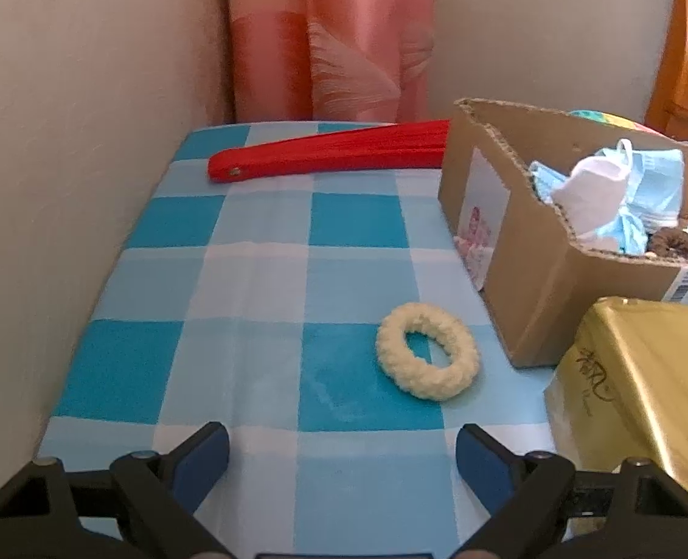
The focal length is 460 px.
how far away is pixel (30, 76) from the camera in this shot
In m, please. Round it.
0.14 m.
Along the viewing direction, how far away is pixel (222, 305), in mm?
209 mm.
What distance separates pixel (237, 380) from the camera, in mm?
177 mm.
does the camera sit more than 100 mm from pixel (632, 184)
Yes.
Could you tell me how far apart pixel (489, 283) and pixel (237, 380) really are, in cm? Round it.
12 cm.
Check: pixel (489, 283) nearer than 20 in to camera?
Yes.
